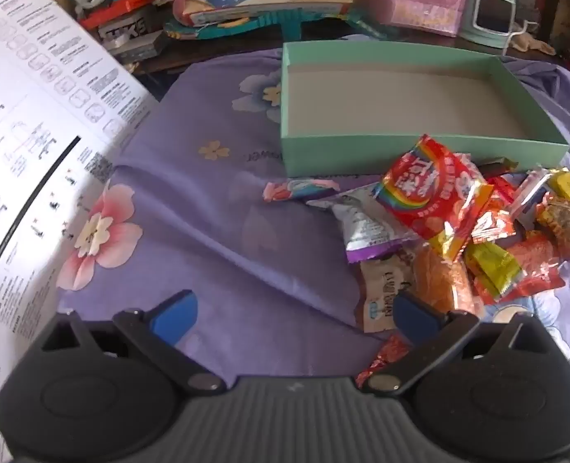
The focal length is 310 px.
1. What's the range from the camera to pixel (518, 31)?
19 inches
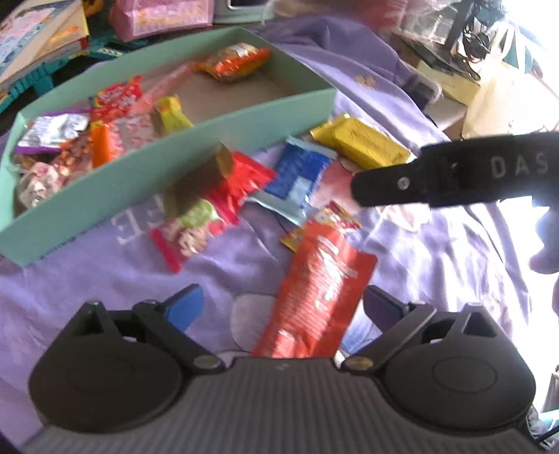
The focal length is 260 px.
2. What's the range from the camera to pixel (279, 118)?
9 inches
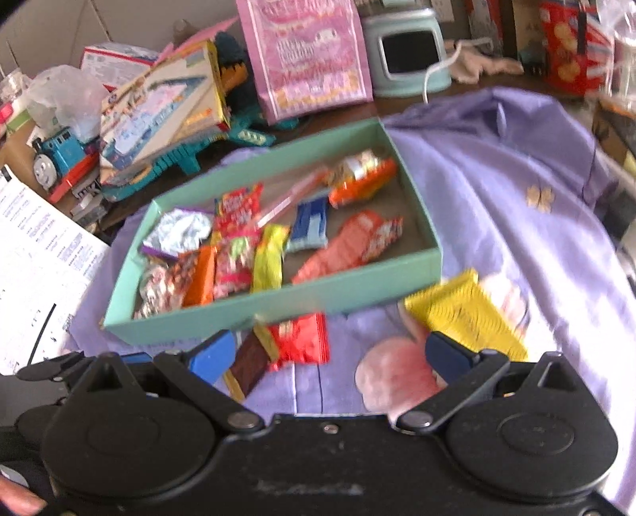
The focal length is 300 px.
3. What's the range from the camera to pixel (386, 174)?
12 inches
